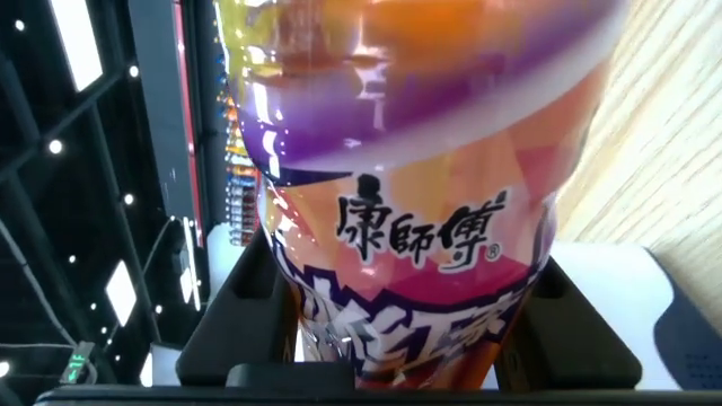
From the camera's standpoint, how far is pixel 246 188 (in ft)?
7.110

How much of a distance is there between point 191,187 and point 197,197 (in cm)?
9.7

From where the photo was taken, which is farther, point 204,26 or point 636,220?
point 204,26

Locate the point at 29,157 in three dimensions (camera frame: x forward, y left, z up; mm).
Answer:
(2718, 2406, 348)

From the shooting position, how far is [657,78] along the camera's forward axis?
6.58 inches

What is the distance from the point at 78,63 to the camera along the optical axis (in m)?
3.023

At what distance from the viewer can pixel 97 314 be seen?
3491 mm

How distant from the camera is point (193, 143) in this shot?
196.9 centimetres

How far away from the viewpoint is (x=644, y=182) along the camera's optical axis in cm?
16.7

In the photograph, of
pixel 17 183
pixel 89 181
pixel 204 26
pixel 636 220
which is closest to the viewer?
pixel 636 220

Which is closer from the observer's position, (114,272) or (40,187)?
(40,187)

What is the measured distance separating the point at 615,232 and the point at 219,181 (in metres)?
2.204

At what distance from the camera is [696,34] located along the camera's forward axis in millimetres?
153

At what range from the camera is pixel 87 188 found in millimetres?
3264

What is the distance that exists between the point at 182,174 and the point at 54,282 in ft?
6.119

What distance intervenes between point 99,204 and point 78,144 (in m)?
0.591

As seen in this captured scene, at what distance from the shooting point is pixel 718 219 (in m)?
0.138

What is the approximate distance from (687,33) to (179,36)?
1967 millimetres

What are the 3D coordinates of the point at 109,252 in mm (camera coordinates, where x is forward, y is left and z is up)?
(3605, 2412, -466)

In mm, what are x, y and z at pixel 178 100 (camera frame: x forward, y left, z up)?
(1941, 937, 545)

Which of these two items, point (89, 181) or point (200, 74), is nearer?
point (200, 74)

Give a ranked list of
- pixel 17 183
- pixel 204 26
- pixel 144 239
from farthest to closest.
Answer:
pixel 144 239, pixel 17 183, pixel 204 26

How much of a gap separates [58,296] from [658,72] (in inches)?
156.65
